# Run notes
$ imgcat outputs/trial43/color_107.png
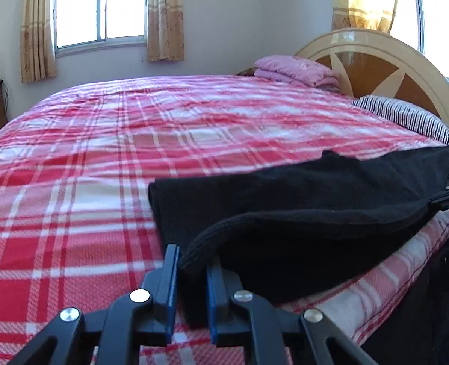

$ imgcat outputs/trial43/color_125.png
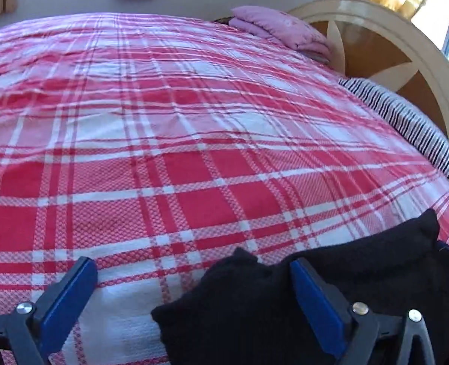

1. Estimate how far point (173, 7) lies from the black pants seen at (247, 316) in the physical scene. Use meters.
2.274 meters.
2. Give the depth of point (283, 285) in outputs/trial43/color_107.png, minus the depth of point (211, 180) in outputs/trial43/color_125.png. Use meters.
-0.038 meters.
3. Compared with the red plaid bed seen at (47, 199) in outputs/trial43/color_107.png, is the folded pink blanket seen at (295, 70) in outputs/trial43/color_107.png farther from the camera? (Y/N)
Y.
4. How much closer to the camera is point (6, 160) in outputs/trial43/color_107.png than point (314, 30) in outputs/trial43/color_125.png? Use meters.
0.788 meters.
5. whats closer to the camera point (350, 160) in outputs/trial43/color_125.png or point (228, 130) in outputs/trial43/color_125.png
Point (228, 130) in outputs/trial43/color_125.png.
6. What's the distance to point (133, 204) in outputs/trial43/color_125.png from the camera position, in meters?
0.135 meters.
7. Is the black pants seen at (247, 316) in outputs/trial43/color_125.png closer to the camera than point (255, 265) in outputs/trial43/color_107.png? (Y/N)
Y.
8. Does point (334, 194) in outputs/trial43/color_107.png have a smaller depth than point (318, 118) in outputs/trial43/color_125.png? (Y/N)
Y.
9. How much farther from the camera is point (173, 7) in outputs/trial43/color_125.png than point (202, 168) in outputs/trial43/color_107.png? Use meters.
1.333 meters.
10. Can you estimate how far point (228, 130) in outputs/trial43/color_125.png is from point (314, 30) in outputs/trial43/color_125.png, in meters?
1.220 meters.
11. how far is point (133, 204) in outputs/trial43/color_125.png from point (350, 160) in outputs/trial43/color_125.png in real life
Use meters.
0.262 meters.
